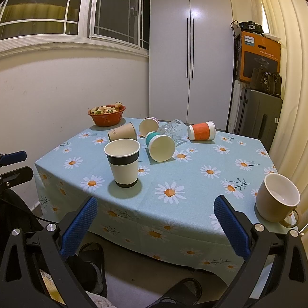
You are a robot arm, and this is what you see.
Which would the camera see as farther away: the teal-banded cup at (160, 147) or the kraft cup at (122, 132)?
the kraft cup

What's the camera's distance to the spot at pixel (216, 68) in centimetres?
around 132.4 cm

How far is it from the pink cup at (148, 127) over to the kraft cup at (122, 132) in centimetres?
around 10.4 cm

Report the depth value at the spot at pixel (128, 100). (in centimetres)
around 142.9 cm

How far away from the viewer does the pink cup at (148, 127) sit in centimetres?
around 52.1 cm

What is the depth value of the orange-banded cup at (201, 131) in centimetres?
around 49.5 cm

